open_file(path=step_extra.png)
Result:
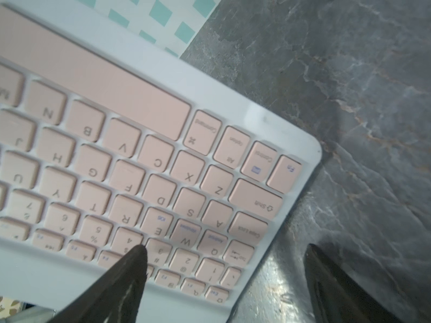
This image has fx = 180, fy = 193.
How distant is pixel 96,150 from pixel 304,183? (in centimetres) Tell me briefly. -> ~11.1 cm
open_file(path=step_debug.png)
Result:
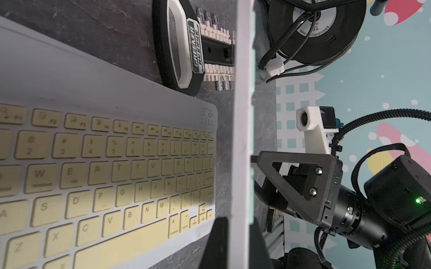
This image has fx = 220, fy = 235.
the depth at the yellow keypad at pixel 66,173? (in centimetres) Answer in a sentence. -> Its depth is about 15.0 cm.
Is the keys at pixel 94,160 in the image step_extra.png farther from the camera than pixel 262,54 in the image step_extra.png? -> nope
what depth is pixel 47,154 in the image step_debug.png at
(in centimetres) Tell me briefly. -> Looks like 14.1 cm.
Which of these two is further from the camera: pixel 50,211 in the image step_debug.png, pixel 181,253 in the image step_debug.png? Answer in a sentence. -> It's pixel 181,253 in the image step_debug.png.
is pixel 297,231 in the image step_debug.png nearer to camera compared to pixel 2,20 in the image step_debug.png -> nope
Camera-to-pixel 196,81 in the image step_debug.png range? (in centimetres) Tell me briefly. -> Around 31.4 cm.
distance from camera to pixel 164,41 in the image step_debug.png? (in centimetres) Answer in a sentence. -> That's 26.1 cm.
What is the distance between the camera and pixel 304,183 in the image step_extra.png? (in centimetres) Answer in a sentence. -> The depth is 9.8 cm.
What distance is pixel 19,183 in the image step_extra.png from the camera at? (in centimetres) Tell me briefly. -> Maybe 9.8 cm.
